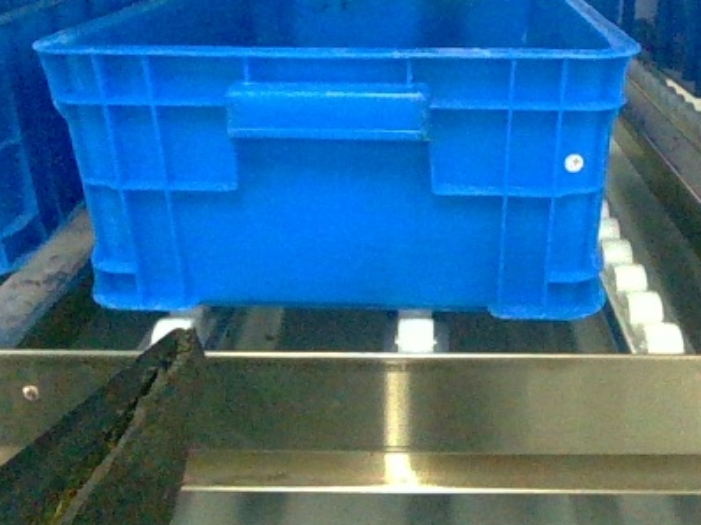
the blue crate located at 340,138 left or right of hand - left
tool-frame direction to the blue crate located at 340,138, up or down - down
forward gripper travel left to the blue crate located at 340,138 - 10 in
